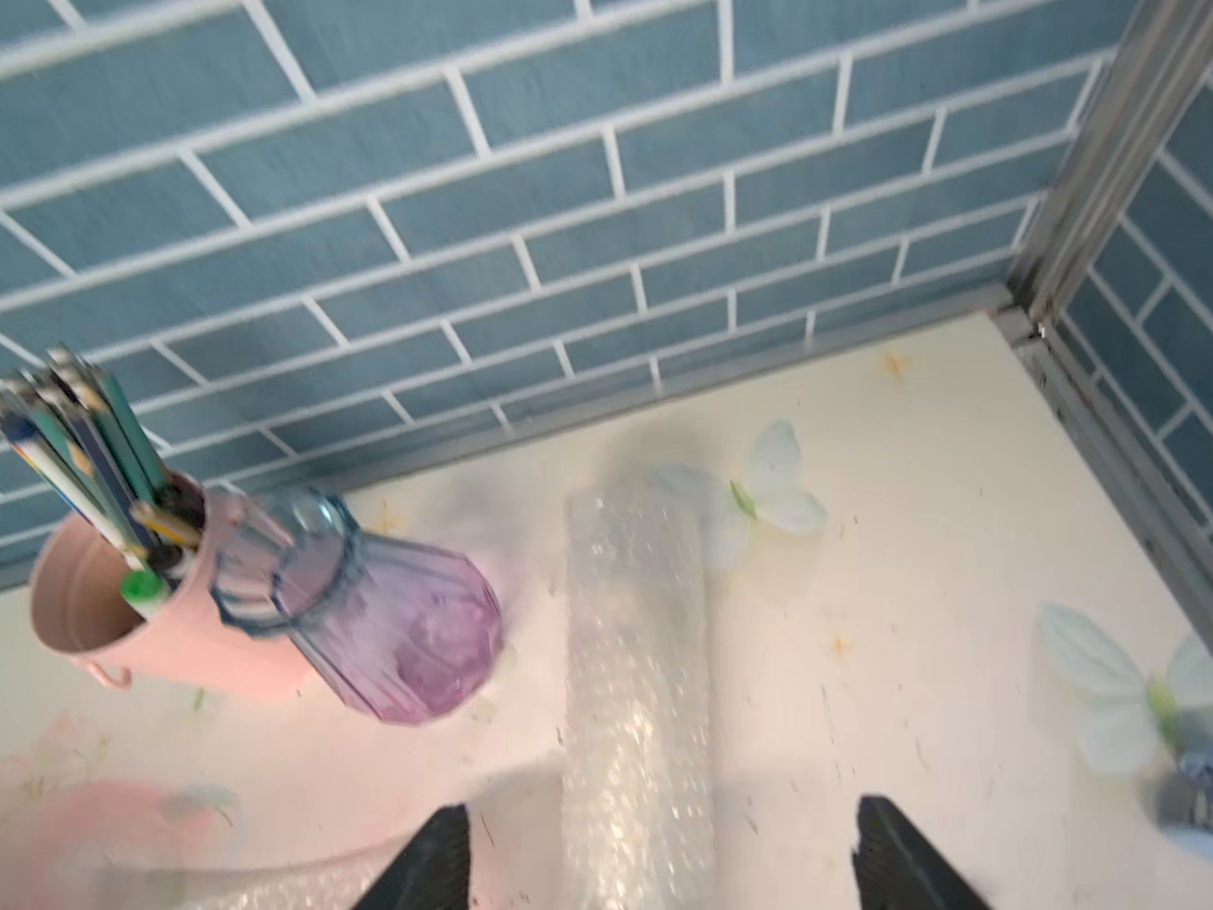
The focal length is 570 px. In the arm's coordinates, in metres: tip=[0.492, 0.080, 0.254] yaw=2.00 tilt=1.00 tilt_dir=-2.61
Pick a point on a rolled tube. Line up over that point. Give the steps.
Rolled tube: pixel (637, 677)
Where the gripper would land: (719, 849)
Gap right in the image ≈ -0.032 m
Gap up in the image ≈ 0.064 m
Image right, in the arm's axes = (cos(yaw), sin(yaw)) = (cos(2.00), sin(2.00)) = (-0.416, 0.909)
Image up, in the arm's axes = (-sin(yaw), cos(yaw)) = (-0.909, -0.416)
Move = gap right × image right + gap up × image up = -0.032 × (-0.416, 0.909) + 0.064 × (-0.909, -0.416) = (-0.045, -0.056) m
Target = tip + move = (0.492, 0.080) + (-0.045, -0.056) = (0.447, 0.024) m
Length of the move = √((-0.045)² + (-0.056)²) = 0.072 m
Already lined up (within 0.02 m)? 0.072 ≥ 0.02, so no
